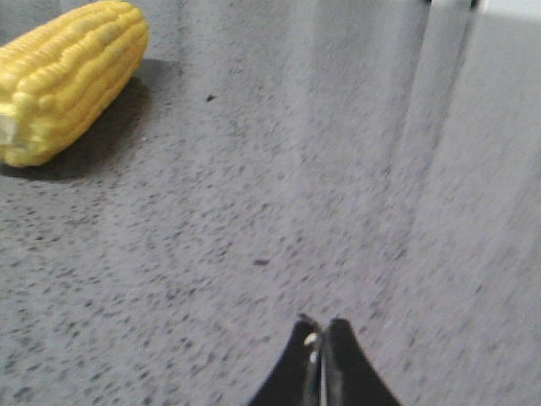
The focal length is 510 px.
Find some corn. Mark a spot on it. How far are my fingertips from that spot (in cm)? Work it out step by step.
Where the fingertips would meet: at (326, 355), depth ≈ 11.7 cm
Corn: at (51, 80), depth ≈ 21.8 cm
Ahead = object depth - fingertip depth = 21.8 - 11.7 = 10.1 cm
Right of the fingertips ≈ -11.6 cm
Down from the fingertips ≈ -8.9 cm
Total distance = sqrt(ahead^2 + right^2 + down^2) = sqrt(10.1^2 + (-11.6)^2 + (-8.9)^2) = 17.8 cm
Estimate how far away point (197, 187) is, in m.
0.244
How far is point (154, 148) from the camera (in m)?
0.268
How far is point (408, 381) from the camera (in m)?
0.169
